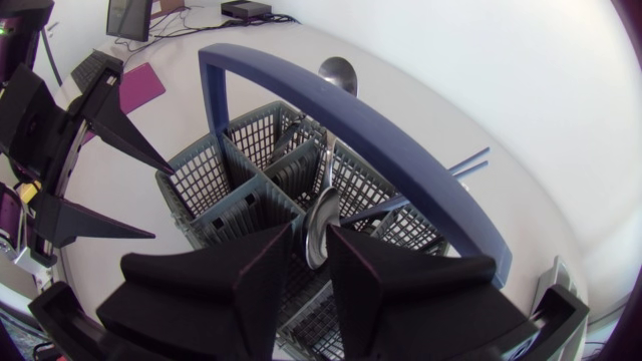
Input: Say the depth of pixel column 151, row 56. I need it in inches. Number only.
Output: 21.1
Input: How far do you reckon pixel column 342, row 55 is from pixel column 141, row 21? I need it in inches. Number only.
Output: 25.5
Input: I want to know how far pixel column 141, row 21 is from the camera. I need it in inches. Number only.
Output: 17.5
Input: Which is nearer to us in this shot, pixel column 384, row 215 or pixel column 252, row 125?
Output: pixel column 384, row 215
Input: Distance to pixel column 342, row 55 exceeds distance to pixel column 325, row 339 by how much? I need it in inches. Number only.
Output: 15.8
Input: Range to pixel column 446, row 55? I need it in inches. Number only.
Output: 18.6
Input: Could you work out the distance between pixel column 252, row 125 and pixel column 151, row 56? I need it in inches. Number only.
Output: 24.9
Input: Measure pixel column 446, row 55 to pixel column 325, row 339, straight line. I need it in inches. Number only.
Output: 25.7
